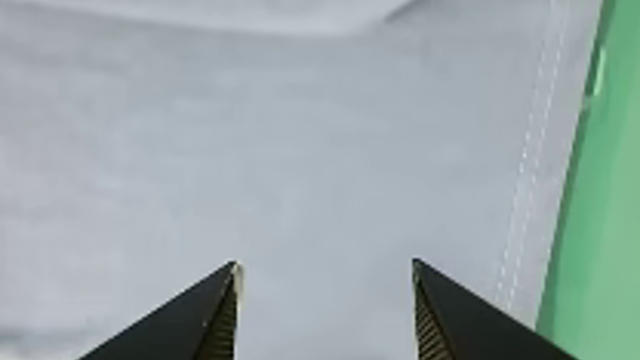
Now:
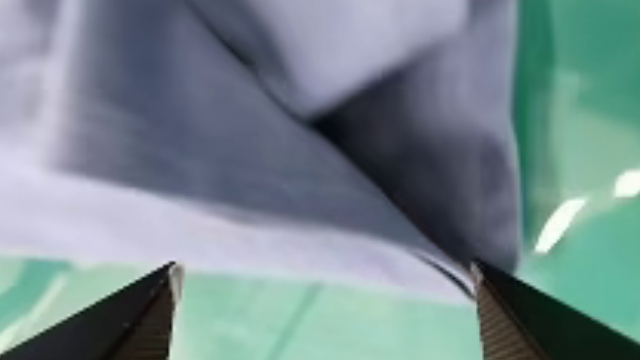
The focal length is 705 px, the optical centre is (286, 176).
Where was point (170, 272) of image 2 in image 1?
on the gripper
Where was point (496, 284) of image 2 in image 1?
on the gripper
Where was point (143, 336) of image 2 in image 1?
on the gripper
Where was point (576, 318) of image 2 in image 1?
on the gripper
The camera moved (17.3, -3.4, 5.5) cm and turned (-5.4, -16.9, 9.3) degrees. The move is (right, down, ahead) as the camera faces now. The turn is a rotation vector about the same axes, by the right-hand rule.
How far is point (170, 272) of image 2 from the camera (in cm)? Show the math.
In image 1: it moves with the camera, so can't triangulate
Estimated depth ≈ 16.0 cm
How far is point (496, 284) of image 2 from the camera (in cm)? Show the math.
In image 1: it moves with the camera, so can't triangulate
Estimated depth ≈ 15.8 cm
